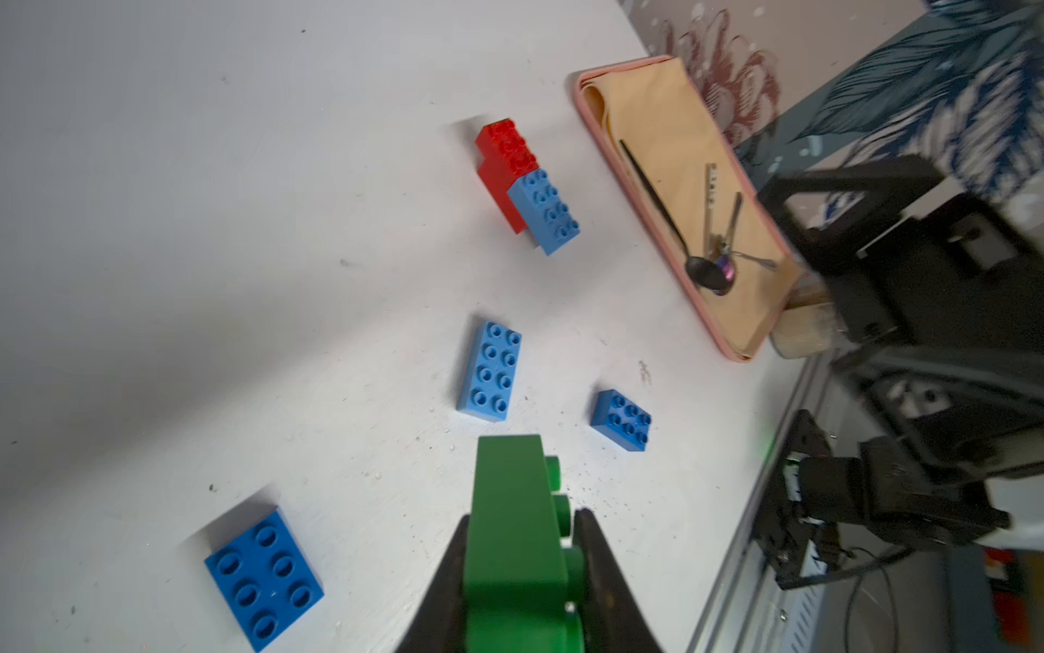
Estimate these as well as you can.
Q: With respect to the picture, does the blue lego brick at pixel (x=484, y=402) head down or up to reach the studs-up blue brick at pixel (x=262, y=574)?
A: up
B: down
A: B: down
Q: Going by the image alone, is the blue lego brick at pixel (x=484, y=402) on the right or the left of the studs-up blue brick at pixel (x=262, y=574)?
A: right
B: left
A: A: right
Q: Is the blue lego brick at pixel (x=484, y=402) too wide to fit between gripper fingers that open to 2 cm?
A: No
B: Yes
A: B: Yes
